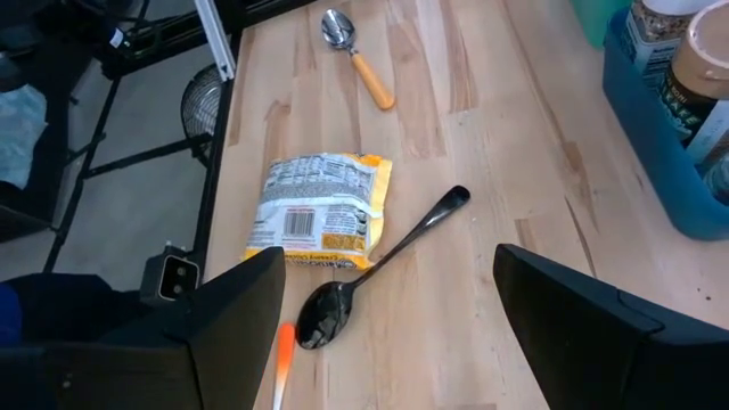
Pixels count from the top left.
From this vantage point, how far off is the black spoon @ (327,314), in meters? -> around 0.320 meters
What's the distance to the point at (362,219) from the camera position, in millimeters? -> around 330 millimeters
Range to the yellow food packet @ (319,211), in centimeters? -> around 33.4 centimeters
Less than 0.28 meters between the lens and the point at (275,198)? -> no
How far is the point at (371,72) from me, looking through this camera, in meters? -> around 0.439 meters
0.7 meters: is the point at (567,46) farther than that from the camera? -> no
